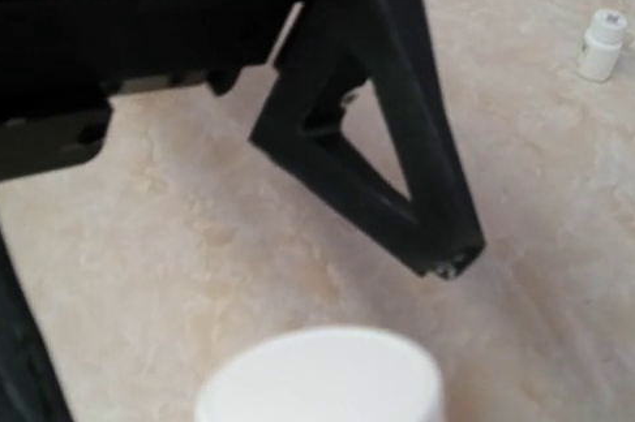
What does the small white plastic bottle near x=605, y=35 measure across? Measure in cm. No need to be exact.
Around 3 cm.
